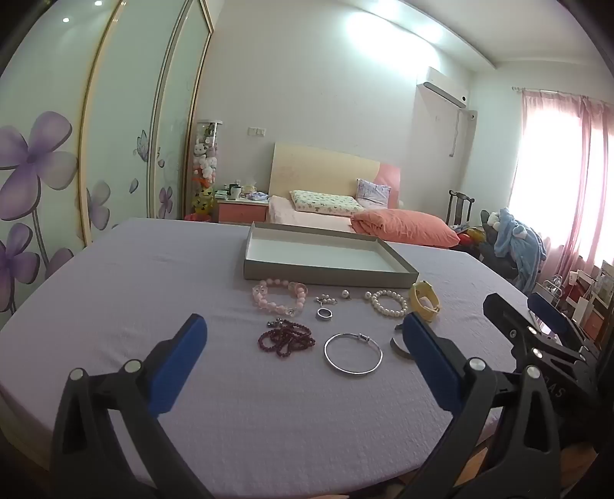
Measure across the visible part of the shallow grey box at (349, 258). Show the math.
True size ≈ 34.5 cm
Edge pixels: (245, 250), (409, 263)
Size in pixels = √((409 − 245)² + (263 − 250)²) = 165 px
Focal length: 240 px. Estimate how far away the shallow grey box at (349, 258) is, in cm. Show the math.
Depth = focal length × true size ÷ size in pixels = 240 × 34.5 ÷ 165 = 50.2 cm
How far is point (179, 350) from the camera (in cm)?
7.7
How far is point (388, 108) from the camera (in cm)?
227.5
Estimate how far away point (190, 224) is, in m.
0.561
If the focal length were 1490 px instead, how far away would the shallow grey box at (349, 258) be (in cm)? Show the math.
Depth = focal length × true size ÷ size in pixels = 1490 × 34.5 ÷ 165 = 311.5 cm
